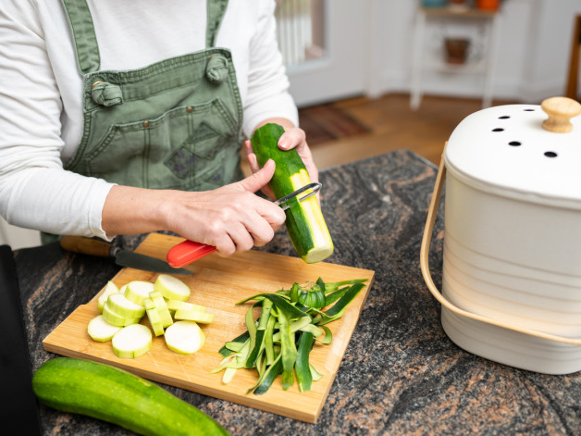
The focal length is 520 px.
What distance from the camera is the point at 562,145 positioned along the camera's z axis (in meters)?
0.66

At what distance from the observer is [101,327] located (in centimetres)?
87

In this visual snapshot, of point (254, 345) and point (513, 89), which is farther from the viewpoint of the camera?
point (513, 89)

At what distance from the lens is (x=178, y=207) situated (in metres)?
0.93

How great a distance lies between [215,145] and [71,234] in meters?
0.46

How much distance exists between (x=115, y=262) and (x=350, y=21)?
3.46m

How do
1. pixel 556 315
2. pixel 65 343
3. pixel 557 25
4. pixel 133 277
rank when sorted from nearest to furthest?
pixel 556 315 < pixel 65 343 < pixel 133 277 < pixel 557 25

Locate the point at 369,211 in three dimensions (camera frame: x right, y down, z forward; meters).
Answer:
(0.19, -0.02, 1.25)

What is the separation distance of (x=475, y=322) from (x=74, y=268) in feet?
2.57

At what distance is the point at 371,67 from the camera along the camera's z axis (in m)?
4.24

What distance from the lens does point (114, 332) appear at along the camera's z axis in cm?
87

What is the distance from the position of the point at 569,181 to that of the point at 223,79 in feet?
2.72

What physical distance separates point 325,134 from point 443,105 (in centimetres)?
109

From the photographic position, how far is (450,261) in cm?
79

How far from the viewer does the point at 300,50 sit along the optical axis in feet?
13.0

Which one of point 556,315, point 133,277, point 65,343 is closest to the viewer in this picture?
point 556,315

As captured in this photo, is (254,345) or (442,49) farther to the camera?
(442,49)

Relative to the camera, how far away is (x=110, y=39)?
1074 mm

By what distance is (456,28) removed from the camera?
4038mm

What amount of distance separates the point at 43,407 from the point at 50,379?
65 millimetres

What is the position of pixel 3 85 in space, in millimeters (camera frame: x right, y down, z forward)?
(-534, -246, 959)

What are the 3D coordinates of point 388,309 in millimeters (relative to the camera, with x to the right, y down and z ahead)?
(176, 166, 953)
